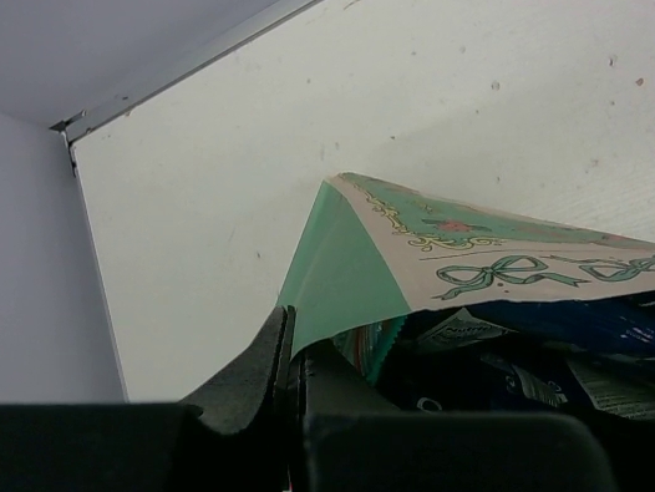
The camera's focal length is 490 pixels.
i need the depth for the spot at 602,80
A. 40.1 cm
B. 9.2 cm
C. 19.2 cm
=> A. 40.1 cm
Does the spot at 40,55 appear deeper in the image than the spot at 324,404?
A. No
B. Yes
=> B. Yes
How far away from the viewer does the spot at 255,99 sit?
A. 51.4 cm
B. 178.2 cm
C. 95.7 cm
=> A. 51.4 cm
